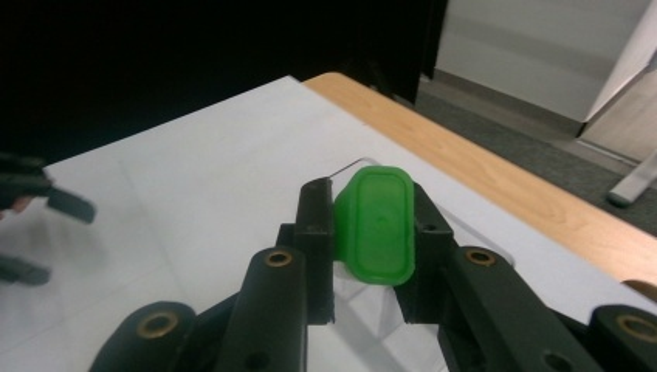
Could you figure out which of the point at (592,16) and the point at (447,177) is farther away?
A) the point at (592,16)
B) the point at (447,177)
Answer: A
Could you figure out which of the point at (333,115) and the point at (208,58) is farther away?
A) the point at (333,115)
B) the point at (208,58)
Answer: B
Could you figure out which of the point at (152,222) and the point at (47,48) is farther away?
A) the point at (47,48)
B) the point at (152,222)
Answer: A
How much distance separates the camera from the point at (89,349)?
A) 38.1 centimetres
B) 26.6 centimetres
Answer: B
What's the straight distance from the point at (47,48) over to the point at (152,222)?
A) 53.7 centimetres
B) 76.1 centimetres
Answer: A
